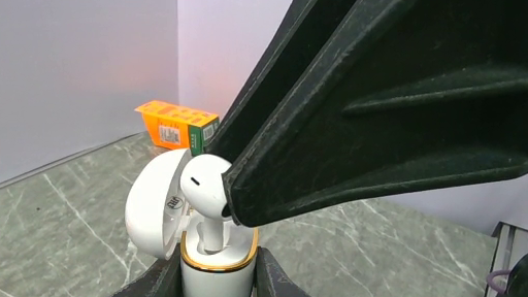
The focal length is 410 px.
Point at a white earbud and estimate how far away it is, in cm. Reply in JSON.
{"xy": [204, 187], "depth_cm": 10.3}
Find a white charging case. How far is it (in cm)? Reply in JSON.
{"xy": [216, 288], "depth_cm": 11.6}
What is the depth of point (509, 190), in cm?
64.4
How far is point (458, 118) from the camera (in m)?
0.102
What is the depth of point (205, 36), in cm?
84.7
